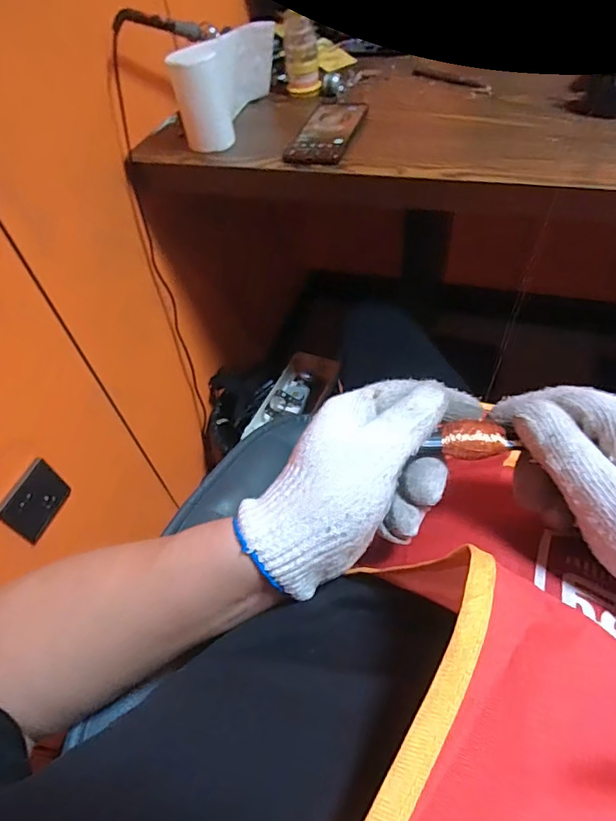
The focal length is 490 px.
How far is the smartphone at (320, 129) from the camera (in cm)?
63.7
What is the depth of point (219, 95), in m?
0.626
